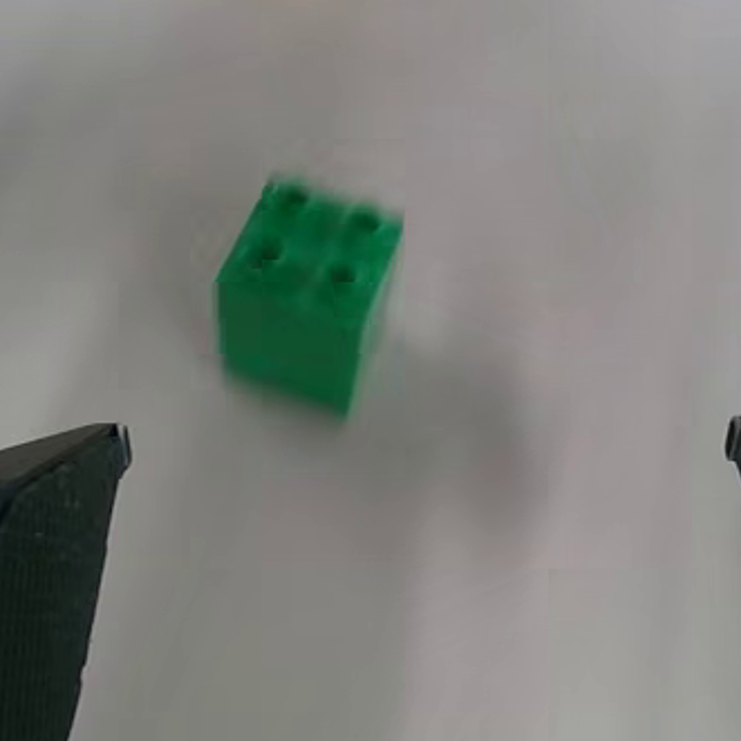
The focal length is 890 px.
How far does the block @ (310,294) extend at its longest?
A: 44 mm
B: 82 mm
A
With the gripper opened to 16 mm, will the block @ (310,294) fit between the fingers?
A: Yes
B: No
B
